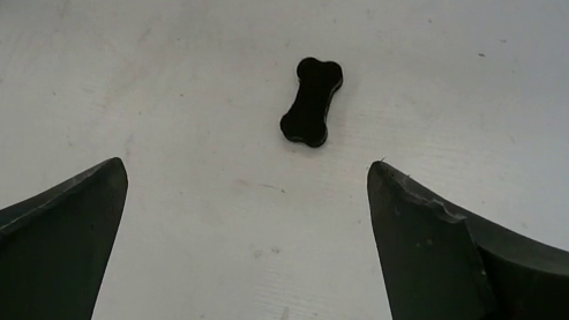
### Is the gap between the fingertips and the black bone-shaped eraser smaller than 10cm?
no

